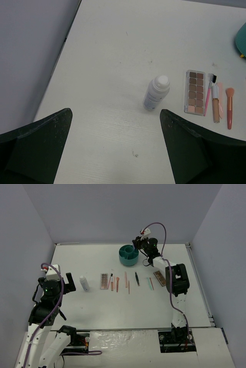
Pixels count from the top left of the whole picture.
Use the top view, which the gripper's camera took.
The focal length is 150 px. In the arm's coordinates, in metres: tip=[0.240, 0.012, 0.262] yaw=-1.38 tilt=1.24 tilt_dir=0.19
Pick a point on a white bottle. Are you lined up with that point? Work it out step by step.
White bottle: pixel (157, 92)
Where the gripper would land if lowered straight down: (120, 135)
Error right in the image ≈ 0.071 m
Error up in the image ≈ 0.067 m
Image right, in the arm's axes = (cos(yaw), sin(yaw)) = (cos(-1.38), sin(-1.38)) = (0.190, -0.982)
Image up, in the arm's axes = (-sin(yaw), cos(yaw)) = (0.982, 0.190)
Move = error right * image right + error up * image up = 0.071 * (0.190, -0.982) + 0.067 * (0.982, 0.190) = (0.079, -0.057) m
New position = tip + move = (0.240, 0.012) + (0.079, -0.057) = (0.319, -0.045) m
Distance to move = sqrt(0.079^2 + (-0.057)^2) = 0.097 m
Lined up (within 0.02 m)? 0.097 >= 0.02, so no
